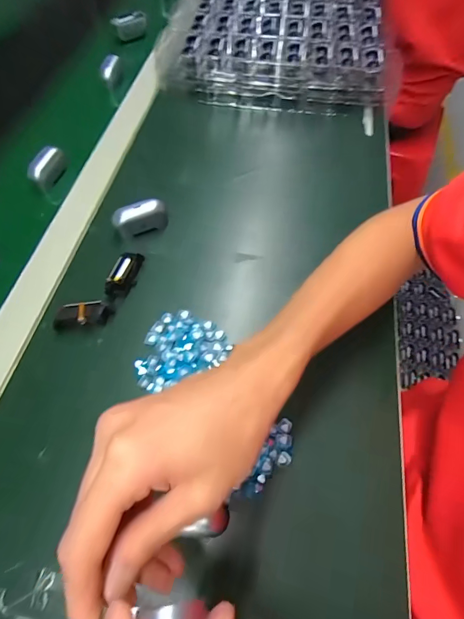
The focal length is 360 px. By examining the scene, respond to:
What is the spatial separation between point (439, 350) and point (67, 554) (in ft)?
3.323

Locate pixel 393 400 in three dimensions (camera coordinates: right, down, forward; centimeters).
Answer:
(16.6, 9.3, 36.8)

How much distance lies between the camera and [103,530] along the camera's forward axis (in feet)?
0.488

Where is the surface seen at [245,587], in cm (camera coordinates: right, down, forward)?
(1.0, 21.2, 27.5)

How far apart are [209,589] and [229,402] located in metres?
0.188

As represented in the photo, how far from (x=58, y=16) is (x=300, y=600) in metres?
1.517

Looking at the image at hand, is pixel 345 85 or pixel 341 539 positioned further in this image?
pixel 345 85

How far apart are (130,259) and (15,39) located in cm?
121.4

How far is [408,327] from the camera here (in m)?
0.986

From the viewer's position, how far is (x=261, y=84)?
513 millimetres

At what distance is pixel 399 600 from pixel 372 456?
11.3cm

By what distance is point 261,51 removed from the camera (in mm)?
524

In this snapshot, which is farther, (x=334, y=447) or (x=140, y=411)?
(x=334, y=447)

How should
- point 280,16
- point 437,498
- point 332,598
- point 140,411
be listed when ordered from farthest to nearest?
1. point 280,16
2. point 437,498
3. point 332,598
4. point 140,411

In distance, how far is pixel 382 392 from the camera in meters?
0.374

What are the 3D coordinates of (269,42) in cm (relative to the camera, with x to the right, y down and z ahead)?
(5.5, -39.4, 53.0)

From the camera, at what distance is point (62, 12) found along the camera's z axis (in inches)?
43.26

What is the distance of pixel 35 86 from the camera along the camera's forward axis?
4.034 ft

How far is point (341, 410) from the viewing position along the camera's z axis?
0.381 m

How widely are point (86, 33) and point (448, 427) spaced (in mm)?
1473

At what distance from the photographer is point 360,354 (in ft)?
1.275

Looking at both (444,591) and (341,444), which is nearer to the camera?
(444,591)

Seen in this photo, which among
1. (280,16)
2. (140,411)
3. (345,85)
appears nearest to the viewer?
(140,411)
